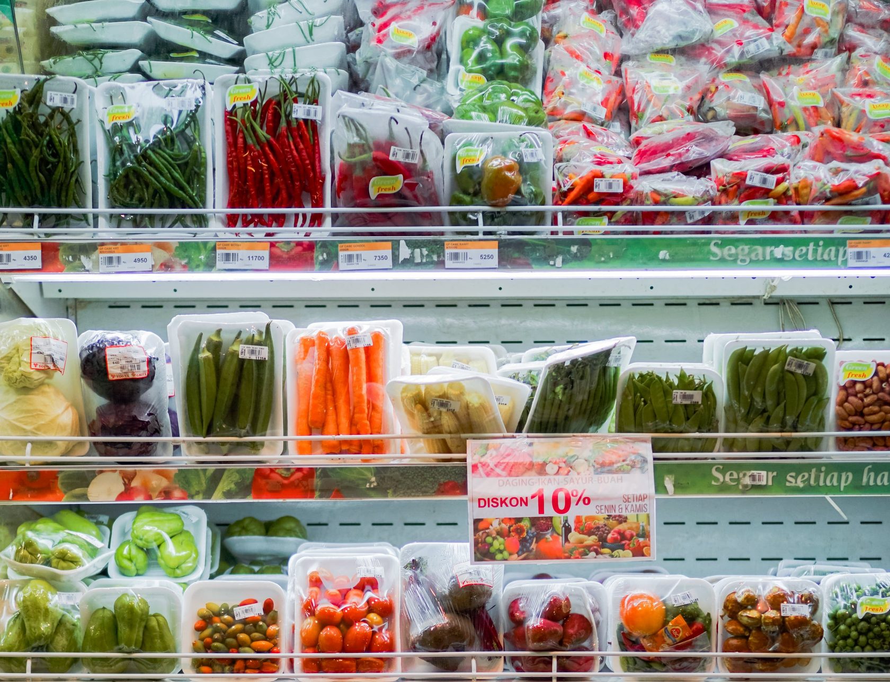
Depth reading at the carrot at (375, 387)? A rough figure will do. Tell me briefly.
I'd estimate 1.7 m.

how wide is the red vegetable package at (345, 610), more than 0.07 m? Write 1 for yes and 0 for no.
1

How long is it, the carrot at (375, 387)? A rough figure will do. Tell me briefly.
Best guess, 0.2 m.

